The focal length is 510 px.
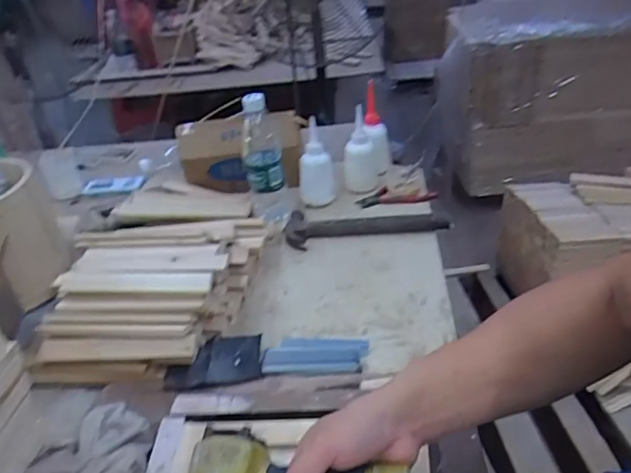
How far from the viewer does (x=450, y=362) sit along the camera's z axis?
45.6 centimetres

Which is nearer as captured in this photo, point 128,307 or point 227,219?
point 128,307

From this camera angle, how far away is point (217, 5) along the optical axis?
203.9 centimetres

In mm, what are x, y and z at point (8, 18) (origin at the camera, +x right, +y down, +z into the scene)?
(-687, -489, 1147)

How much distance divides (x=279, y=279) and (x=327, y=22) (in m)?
1.821

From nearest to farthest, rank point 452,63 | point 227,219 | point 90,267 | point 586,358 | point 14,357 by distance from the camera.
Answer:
1. point 586,358
2. point 14,357
3. point 90,267
4. point 227,219
5. point 452,63

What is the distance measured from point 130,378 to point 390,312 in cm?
34.5

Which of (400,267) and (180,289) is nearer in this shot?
(180,289)

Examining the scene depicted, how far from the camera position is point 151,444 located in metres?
0.554

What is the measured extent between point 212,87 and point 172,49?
0.908 ft

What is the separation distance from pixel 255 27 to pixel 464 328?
131.7 cm

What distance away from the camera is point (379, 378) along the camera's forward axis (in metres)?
0.597

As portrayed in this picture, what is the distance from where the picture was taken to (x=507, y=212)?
148.2 centimetres

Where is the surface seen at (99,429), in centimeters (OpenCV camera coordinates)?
(-23.2, 20.7, 55.0)

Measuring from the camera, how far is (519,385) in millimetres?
450

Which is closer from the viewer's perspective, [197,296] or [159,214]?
[197,296]

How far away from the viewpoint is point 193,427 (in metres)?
0.553

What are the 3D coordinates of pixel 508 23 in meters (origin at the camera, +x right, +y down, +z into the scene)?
(0.675, -0.745, 1.791)

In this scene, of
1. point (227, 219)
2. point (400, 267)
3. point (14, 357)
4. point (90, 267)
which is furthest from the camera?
point (227, 219)

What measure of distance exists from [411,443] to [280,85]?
4.713ft

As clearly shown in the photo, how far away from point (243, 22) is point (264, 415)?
173.1 centimetres

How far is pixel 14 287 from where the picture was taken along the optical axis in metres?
0.743

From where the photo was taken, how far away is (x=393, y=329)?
673 millimetres
